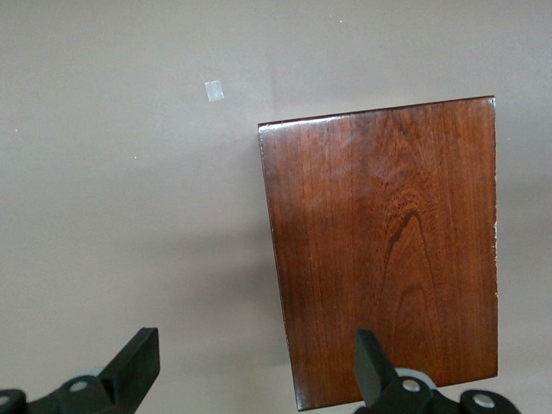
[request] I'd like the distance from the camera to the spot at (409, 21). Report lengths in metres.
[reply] around 0.532 metres
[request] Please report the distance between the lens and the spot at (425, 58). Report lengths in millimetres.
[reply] around 544 millimetres
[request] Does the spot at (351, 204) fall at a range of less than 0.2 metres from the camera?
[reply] no
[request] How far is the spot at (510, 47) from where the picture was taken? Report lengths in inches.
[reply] around 21.7 inches
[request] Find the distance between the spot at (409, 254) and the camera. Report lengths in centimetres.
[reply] around 37.7 centimetres
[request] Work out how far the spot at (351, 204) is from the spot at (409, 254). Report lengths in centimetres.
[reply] around 9.0 centimetres
